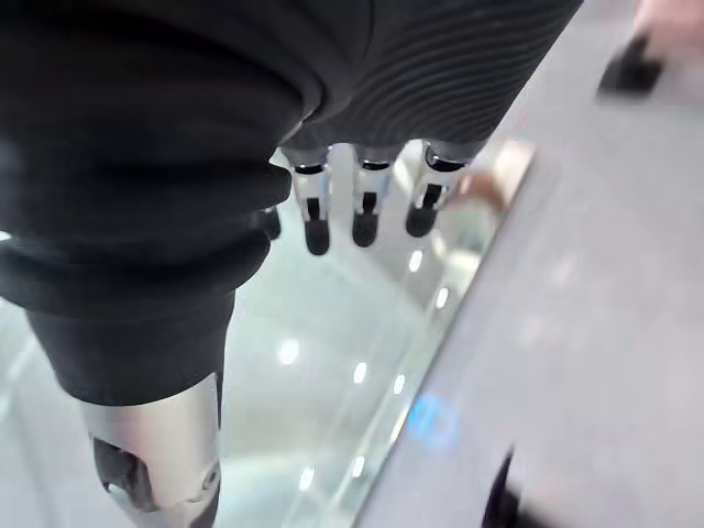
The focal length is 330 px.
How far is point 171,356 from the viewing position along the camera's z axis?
2.77 inches

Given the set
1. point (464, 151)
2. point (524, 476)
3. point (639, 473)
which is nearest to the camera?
point (464, 151)

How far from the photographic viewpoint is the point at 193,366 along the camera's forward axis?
7.5 centimetres

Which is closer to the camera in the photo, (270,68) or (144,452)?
(270,68)

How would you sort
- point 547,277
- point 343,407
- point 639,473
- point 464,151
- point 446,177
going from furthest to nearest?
point 343,407 → point 547,277 → point 639,473 → point 446,177 → point 464,151

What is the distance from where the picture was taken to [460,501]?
39.4 centimetres

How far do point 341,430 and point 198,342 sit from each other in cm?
47.7

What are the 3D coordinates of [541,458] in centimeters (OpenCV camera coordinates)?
(21.8, 20.2, 36.9)

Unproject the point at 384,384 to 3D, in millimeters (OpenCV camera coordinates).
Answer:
(58, 160, 492)

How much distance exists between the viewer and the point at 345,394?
1.689 ft

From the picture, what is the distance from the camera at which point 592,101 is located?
0.49 metres

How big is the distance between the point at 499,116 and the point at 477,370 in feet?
1.35

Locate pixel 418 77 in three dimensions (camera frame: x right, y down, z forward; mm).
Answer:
(14, -40, 66)

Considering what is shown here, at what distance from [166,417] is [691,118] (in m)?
0.63

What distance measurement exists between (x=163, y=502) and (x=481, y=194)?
54.4 centimetres

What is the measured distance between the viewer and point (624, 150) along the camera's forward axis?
1.444 ft

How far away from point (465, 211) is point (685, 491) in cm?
39.7

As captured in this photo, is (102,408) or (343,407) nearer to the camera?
(102,408)

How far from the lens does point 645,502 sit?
1.025ft

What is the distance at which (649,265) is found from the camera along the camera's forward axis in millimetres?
381

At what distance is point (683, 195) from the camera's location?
0.39m

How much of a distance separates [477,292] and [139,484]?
465 mm

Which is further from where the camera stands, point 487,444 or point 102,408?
point 487,444
